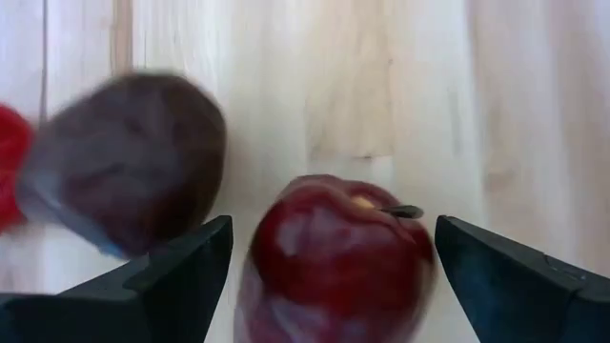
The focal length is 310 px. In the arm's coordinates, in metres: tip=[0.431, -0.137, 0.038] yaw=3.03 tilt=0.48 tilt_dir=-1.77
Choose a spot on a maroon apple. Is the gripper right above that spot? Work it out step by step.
Maroon apple: pixel (335, 256)
Spot straight below the gripper: (336, 228)
Offset right in the image ≈ -0.003 m
Offset up in the image ≈ -0.007 m
Image right, in the arm's axes = (cos(yaw), sin(yaw)) = (cos(3.03), sin(3.03)) = (-0.994, 0.111)
Image up, in the arm's axes = (-sin(yaw), cos(yaw)) = (-0.111, -0.994)
Move = offset right * image right + offset up * image up = -0.003 * (-0.994, 0.111) + (-0.007) * (-0.111, -0.994) = (0.004, 0.007) m
New position = tip + move = (0.431, -0.137) + (0.004, 0.007) = (0.435, -0.130) m
Length of the move = sqrt(0.004^2 + 0.007^2) = 0.008 m
Lined up (within 0.02 m)? 0.008 < 0.02, so yes
